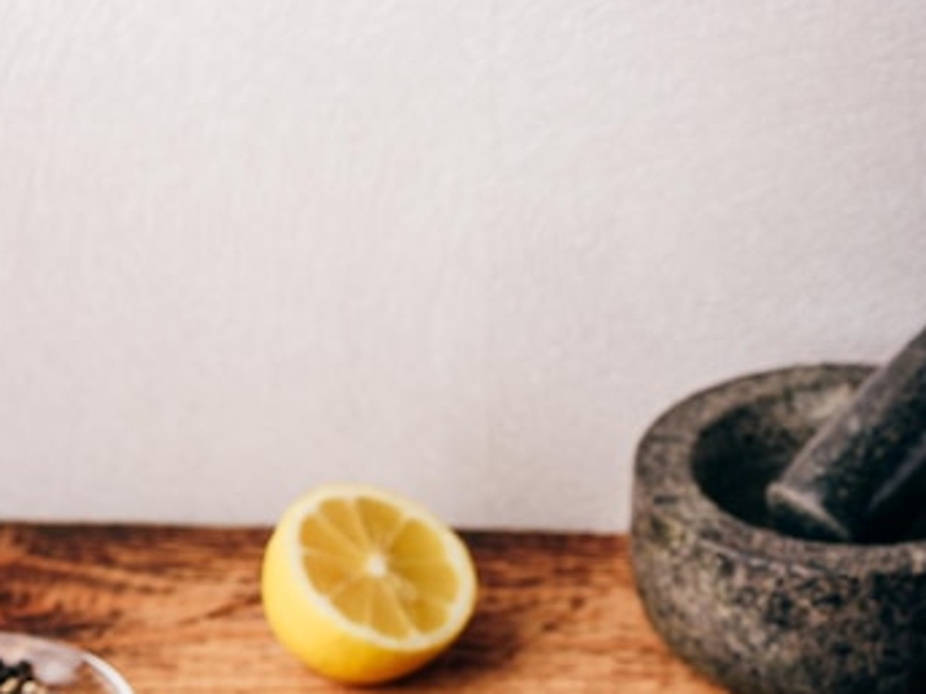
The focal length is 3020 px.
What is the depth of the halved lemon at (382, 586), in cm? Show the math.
Endpoints: (261, 586), (477, 586)
Actual size ≈ 7.1 cm
Apparent size = 477 − 261 = 216 px
Distance from the camera = focal length × actual size ÷ apparent size = 3020 × 7.1 ÷ 216 = 99.3 cm
